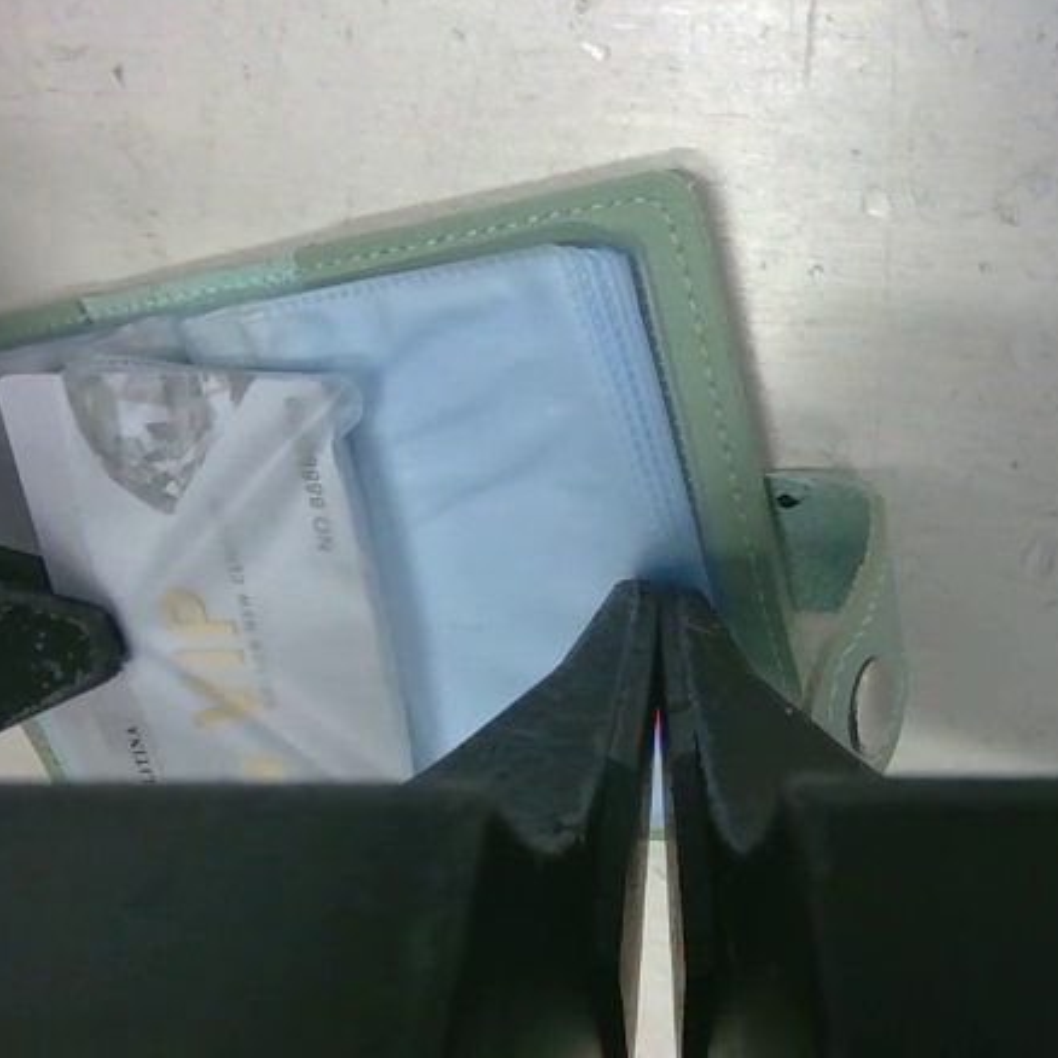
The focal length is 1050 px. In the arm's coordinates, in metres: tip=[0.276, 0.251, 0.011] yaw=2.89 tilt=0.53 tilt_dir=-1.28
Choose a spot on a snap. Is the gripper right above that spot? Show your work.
Snap: pixel (849, 624)
Going straight down, the gripper lands at: (672, 583)
Error right in the picture ≈ 0.027 m
Error up in the picture ≈ 0.001 m
Picture right, in the arm's axes = (cos(yaw), sin(yaw)) = (cos(2.89), sin(2.89)) = (-0.969, 0.249)
Picture up, in the arm's axes = (-sin(yaw), cos(yaw)) = (-0.249, -0.969)
Move = error right × picture right + error up × picture up = 0.027 × (-0.969, 0.249) + 0.001 × (-0.249, -0.969) = (-0.026, 0.006) m
New position = tip + move = (0.276, 0.251) + (-0.026, 0.006) = (0.250, 0.257) m
Length of the move = √((-0.026)² + 0.006²) = 0.027 m
Lined up (within 0.02 m)? 0.027 ≥ 0.02, so no
